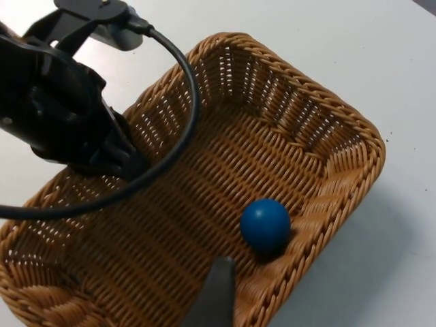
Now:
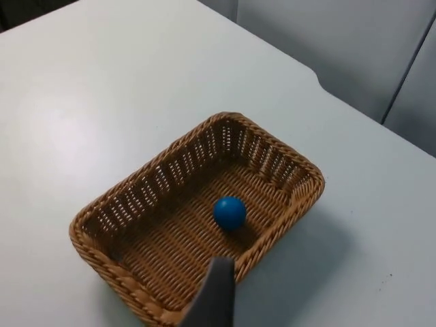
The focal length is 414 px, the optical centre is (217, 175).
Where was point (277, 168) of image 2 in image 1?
[306, 121]
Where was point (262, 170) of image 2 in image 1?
[282, 123]
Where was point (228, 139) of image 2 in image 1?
[229, 76]
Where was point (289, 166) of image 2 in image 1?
[327, 120]
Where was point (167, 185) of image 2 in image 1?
hidden
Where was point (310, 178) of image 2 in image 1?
[361, 141]
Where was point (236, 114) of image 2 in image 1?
[239, 37]
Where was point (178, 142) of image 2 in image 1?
[151, 91]
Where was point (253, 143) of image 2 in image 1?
[267, 82]
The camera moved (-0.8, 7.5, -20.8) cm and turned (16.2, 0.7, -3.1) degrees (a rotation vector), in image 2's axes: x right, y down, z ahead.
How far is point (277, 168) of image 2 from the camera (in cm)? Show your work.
Same point in image 1: (306, 121)
Lens distortion: small
With the camera's turn undone = (306, 121) rotated by (-16.2, -0.7, 3.1) degrees = (301, 244)
Shift in y = 244 - 168 = 76 px
Pixels from centre = 244 - 175 = 69 px
Depth = (focal length * move down - pixels from centre * move ahead) / shift = (414 * 7.5 - 69 * (-20.8)) / 76 = (3105 - (-1435.2)) / 76 = 4540.2 / 76 = 59.7 cm
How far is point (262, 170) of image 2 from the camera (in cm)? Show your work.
Same point in image 1: (282, 123)
Lens distortion: small
With the camera's turn undone = (282, 123) rotated by (-16.2, -0.7, 3.1) degrees = (277, 244)
Shift in y = 244 - 170 = 74 px
Pixels from centre = 244 - 175 = 69 px
Depth = (focal length * move down - pixels from centre * move ahead) / shift = (414 * 7.5 - 69 * (-20.8)) / 74 = (3105 - (-1435.2)) / 74 = 4540.2 / 74 = 61.4 cm
